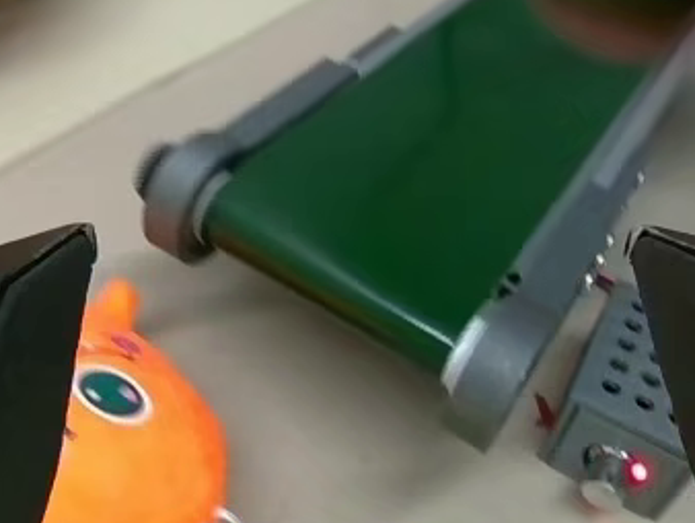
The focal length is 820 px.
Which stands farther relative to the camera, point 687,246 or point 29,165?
point 29,165

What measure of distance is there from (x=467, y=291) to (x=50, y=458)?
0.150 m

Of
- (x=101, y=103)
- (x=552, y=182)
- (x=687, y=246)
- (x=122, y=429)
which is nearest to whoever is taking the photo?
(x=687, y=246)

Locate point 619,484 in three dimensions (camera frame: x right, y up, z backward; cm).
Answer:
(7.8, -6.4, -24.4)

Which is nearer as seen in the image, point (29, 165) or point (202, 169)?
point (202, 169)

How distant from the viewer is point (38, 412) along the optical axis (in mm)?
79

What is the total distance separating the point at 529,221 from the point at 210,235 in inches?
3.68

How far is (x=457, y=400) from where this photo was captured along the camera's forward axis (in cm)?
20.3

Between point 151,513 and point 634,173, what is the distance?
0.180m

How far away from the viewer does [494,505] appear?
0.242m

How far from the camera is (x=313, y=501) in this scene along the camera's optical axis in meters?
0.235

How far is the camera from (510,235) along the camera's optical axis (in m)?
0.238

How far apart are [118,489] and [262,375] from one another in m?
0.079

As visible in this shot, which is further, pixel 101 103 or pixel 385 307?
pixel 101 103

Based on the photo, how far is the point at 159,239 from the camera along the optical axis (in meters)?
0.239

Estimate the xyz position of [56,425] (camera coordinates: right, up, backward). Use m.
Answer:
(-0.031, -0.018, -0.086)

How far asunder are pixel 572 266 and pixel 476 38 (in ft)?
0.419

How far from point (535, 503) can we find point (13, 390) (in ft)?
0.659

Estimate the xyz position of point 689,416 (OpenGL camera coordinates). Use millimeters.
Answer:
(38, -17, -94)

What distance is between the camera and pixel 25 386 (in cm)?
7.6

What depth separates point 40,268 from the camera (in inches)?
3.16

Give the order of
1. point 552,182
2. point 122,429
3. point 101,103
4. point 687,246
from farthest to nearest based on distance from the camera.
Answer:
point 101,103, point 552,182, point 122,429, point 687,246

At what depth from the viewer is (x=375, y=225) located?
9.19 inches
